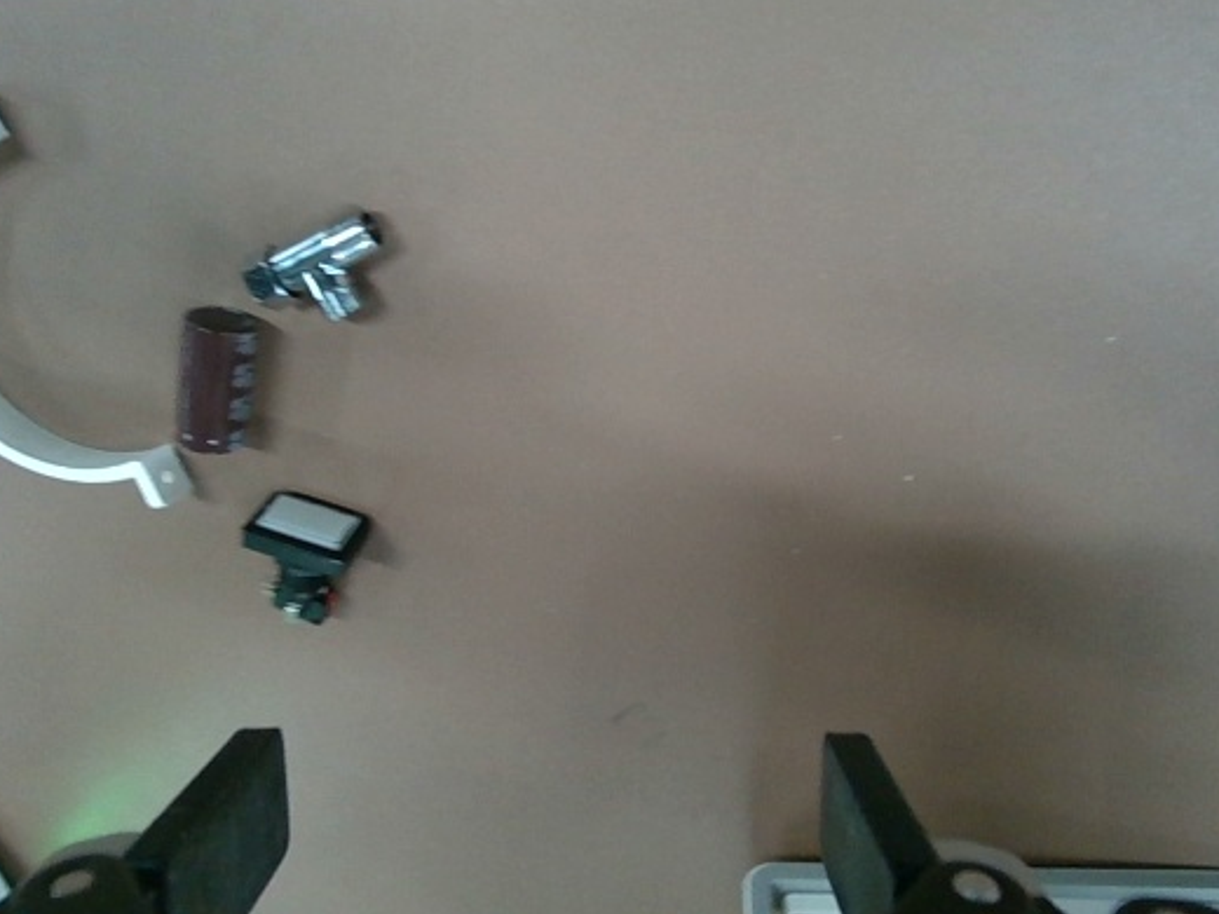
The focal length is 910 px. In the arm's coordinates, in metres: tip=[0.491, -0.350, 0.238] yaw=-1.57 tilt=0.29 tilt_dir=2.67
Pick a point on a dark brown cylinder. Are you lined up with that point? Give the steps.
Dark brown cylinder: pixel (219, 376)
Spot straight below the gripper: (661, 388)
Offset right in the image ≈ -0.192 m
Offset up in the image ≈ 0.008 m
Image right, in the arm's axes = (cos(yaw), sin(yaw)) = (cos(-1.57), sin(-1.57)) = (0.001, -1.000)
Image up, in the arm's axes = (-sin(yaw), cos(yaw)) = (1.000, 0.001)
Move = offset right * image right + offset up * image up = -0.192 * (0.001, -1.000) + 0.008 * (1.000, 0.001) = (0.008, 0.192) m
New position = tip + move = (0.491, -0.350) + (0.008, 0.192) = (0.499, -0.158) m
Length of the move = sqrt(0.008^2 + 0.192^2) = 0.192 m
Lined up (within 0.02 m)? 0.192 >= 0.02, so no
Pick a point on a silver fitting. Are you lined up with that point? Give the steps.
Silver fitting: pixel (319, 268)
Spot straight below the gripper: (661, 388)
Offset right in the image ≈ -0.140 m
Offset up in the image ≈ 0.055 m
Image right, in the arm's axes = (cos(yaw), sin(yaw)) = (cos(-1.57), sin(-1.57)) = (0.001, -1.000)
Image up, in the arm's axes = (-sin(yaw), cos(yaw)) = (1.000, 0.001)
Move = offset right * image right + offset up * image up = -0.140 * (0.001, -1.000) + 0.055 * (1.000, 0.001) = (0.055, 0.140) m
New position = tip + move = (0.491, -0.350) + (0.055, 0.140) = (0.546, -0.210) m
Length of the move = sqrt(0.055^2 + 0.140^2) = 0.150 m
Lined up (within 0.02 m)? 0.150 >= 0.02, so no
